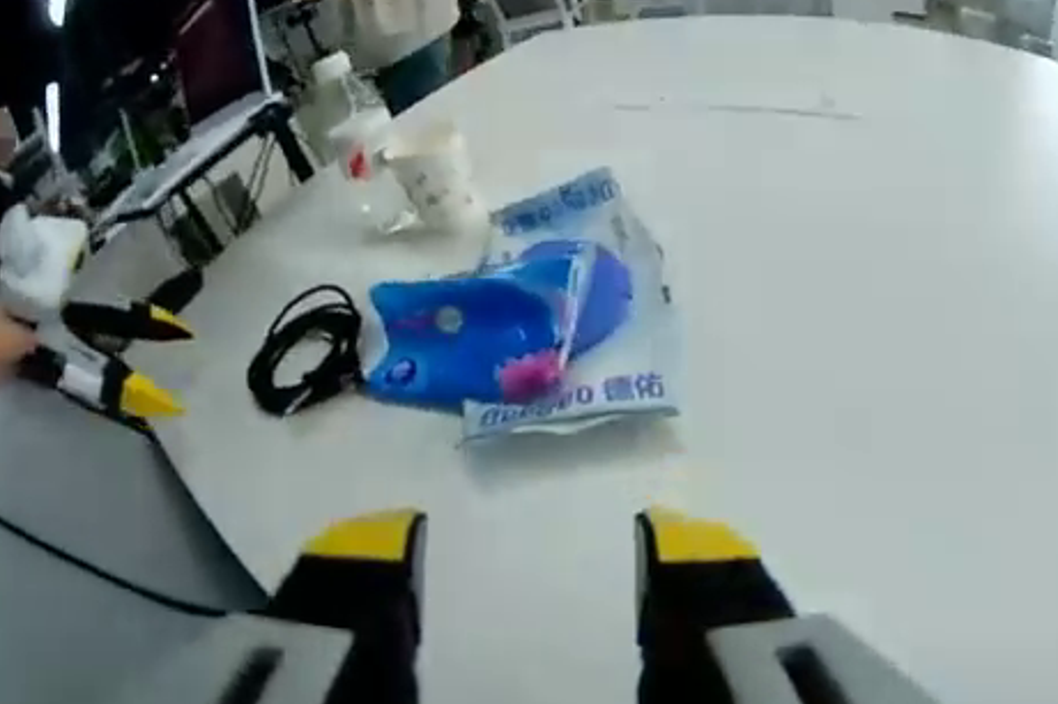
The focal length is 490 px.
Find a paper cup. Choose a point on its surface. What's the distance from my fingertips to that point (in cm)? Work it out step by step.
Where the fingertips would meet: at (564, 501), depth ≈ 12.8 cm
Paper cup: at (428, 164), depth ≈ 37.0 cm
Ahead = object depth - fingertip depth = 37.0 - 12.8 = 24.2 cm
Right of the fingertips ≈ -8.7 cm
Down from the fingertips ≈ -16.7 cm
Straight-line distance = √(ahead² + right² + down²) = √(24.2² + (-8.7)² + (-16.7)²) = 30.7 cm
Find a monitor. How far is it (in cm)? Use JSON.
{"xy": [219, 44], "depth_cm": 57.2}
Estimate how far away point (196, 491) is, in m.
0.264
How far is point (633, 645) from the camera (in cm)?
14.4
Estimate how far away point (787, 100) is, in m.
0.448
